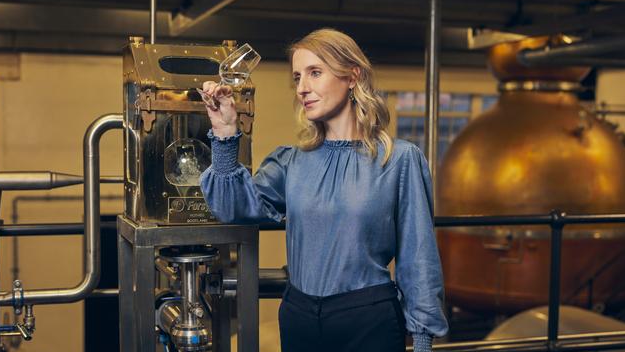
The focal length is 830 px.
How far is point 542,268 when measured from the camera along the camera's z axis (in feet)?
16.6

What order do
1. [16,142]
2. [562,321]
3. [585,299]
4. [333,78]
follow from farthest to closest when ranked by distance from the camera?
[16,142] > [585,299] > [562,321] > [333,78]

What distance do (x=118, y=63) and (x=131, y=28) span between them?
1539mm

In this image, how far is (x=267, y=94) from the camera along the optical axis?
7.66 meters

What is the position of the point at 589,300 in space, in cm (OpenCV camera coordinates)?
(172, 78, 517)

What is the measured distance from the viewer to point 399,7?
4694 millimetres

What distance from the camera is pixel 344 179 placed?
5.19 feet

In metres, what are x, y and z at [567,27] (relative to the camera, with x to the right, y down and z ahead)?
(1.12, -0.65, 3.66)

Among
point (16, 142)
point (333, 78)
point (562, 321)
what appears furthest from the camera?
point (16, 142)

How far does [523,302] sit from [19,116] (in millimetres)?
4448

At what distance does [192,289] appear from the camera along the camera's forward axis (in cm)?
173

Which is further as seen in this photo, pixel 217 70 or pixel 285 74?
pixel 285 74

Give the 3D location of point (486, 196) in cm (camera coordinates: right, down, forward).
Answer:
(104, 12, 495)

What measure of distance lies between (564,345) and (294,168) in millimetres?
1348

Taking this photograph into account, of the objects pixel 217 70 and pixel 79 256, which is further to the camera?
pixel 79 256

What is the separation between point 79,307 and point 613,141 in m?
4.80

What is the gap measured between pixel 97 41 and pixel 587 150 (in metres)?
3.61

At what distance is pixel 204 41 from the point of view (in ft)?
19.8

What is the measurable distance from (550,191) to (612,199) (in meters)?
0.42

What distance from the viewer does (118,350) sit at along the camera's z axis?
257 centimetres

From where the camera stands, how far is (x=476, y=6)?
4.93m

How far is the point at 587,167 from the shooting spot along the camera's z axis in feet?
16.2
